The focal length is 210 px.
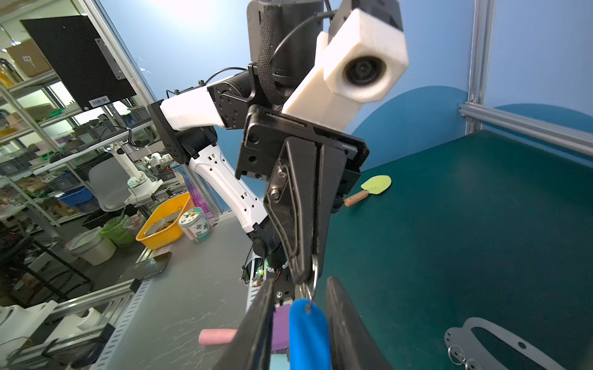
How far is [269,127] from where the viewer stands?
0.465 feet

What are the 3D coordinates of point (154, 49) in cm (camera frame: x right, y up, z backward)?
(-41.1, 31.9, -59.3)

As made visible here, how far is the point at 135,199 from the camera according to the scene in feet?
3.85

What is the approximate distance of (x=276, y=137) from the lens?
147mm

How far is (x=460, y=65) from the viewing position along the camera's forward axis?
2.301 ft

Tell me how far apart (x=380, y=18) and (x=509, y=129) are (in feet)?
2.75

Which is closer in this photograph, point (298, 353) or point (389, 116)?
point (298, 353)

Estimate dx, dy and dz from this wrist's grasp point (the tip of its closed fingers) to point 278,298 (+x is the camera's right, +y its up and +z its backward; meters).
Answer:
(-0.045, -0.220, -0.371)

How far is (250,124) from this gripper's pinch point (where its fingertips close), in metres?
0.10

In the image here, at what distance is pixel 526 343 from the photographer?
30.1cm

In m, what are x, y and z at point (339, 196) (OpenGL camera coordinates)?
(0.033, -0.021, -0.167)

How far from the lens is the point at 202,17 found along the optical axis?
1.880 ft

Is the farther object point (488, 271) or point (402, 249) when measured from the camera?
point (402, 249)

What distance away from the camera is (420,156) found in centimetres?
73.7

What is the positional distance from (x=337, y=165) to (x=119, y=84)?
2.968 feet

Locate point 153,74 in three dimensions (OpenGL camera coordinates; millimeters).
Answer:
(-433, 263, -619)

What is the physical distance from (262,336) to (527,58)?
85.9 centimetres

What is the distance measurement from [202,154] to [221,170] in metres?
0.04

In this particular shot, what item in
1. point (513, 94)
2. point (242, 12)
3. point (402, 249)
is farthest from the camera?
point (513, 94)

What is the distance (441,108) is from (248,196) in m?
0.74

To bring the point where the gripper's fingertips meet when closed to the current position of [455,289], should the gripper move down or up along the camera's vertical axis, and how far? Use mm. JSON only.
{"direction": "down", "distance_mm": 157}

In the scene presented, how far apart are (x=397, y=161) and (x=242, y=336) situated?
79.9 cm

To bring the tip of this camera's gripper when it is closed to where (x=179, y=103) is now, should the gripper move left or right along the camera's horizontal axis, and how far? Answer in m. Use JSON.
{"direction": "left", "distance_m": 0.192}

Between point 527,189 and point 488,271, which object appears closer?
point 488,271

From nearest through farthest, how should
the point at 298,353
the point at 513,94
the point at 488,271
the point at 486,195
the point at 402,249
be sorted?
1. the point at 298,353
2. the point at 488,271
3. the point at 402,249
4. the point at 486,195
5. the point at 513,94

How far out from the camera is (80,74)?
0.64 meters

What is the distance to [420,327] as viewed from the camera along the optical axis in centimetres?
35.3
